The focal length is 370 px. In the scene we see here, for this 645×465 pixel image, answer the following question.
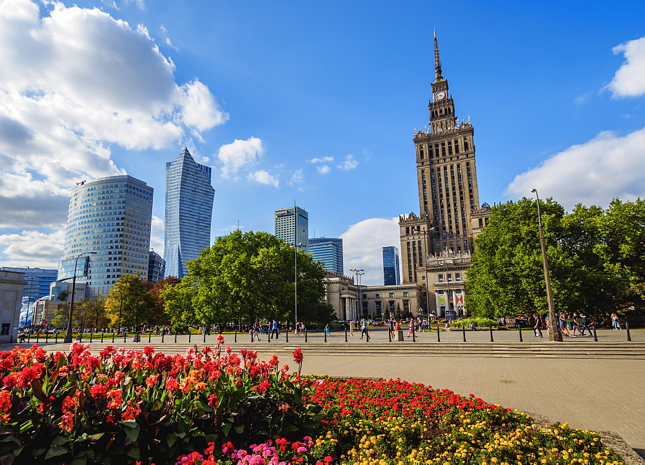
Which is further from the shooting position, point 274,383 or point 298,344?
point 298,344

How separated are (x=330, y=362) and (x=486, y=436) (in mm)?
14399

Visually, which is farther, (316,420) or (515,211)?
(515,211)

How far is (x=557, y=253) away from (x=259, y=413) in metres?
35.7

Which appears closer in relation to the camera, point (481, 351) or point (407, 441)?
point (407, 441)

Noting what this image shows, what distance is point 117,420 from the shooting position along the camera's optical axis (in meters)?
5.13

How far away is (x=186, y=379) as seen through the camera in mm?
6016

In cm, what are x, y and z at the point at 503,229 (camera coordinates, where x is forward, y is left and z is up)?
(4050, -1999, 29)

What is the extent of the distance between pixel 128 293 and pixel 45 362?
191 feet

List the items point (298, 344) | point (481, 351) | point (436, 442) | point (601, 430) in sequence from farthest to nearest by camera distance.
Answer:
1. point (298, 344)
2. point (481, 351)
3. point (601, 430)
4. point (436, 442)

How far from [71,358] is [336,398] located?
6.77m

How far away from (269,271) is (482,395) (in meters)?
37.4

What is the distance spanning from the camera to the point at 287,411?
6.86 m

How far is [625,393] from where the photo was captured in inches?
460

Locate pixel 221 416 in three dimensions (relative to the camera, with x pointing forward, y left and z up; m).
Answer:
(6.12, 1.69, -3.08)

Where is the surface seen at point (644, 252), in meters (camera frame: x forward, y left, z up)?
(34.03, -29.86, -1.86)

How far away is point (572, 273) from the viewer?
33.3 m

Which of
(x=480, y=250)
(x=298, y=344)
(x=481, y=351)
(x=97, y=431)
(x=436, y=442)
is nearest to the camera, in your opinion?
(x=97, y=431)

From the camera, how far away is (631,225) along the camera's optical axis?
34219mm

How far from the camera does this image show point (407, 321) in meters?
71.1

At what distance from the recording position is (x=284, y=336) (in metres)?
37.3

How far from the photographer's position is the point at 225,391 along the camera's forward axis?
244 inches

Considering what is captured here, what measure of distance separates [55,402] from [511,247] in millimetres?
40809
